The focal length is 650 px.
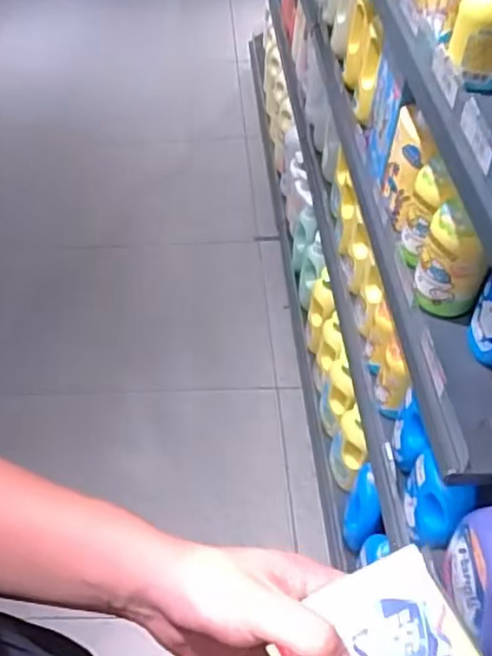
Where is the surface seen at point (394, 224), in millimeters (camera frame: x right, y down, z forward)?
(243, -176, 1127)

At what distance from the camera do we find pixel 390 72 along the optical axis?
119.1 cm

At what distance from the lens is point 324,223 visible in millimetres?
1734

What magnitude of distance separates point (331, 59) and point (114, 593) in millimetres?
1483

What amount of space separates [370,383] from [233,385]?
0.630m

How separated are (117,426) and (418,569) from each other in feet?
5.440

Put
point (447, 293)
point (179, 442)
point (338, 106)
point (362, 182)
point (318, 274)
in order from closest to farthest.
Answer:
point (447, 293) < point (362, 182) < point (338, 106) < point (318, 274) < point (179, 442)

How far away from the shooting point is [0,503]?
0.396 meters

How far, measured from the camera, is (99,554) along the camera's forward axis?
0.383m

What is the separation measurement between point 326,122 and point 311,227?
28.5 cm

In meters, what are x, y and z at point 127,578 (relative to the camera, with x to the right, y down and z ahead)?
(-0.070, 0.144, 0.379)

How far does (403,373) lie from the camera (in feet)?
3.941

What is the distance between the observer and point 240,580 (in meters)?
0.365

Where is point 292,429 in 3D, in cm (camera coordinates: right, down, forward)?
(11.9, 27.4, 182.1)

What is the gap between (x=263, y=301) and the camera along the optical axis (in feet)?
6.990

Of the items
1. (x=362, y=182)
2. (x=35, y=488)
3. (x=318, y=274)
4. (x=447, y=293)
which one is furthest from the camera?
(x=318, y=274)

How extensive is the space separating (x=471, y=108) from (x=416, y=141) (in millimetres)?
250

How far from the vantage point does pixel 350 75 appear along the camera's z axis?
1433 millimetres

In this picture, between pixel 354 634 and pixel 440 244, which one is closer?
pixel 354 634

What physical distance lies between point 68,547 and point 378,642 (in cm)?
17.9

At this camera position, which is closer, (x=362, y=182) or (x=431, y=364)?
(x=431, y=364)

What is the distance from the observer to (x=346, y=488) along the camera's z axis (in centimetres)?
149.9
